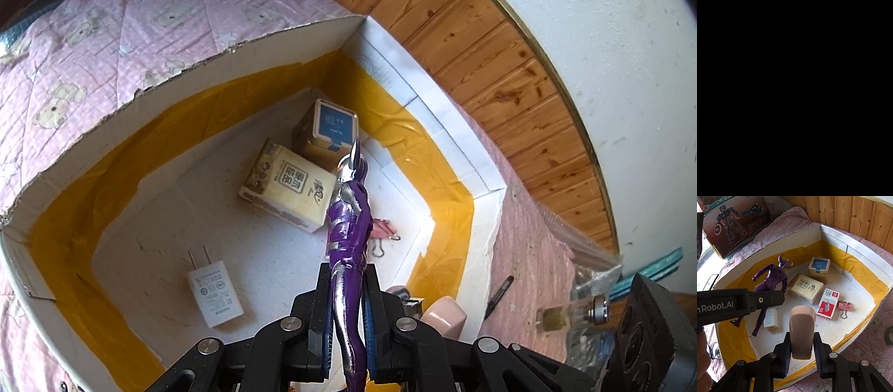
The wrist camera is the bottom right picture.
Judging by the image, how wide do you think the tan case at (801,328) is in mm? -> 23
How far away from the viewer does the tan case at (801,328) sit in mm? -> 94
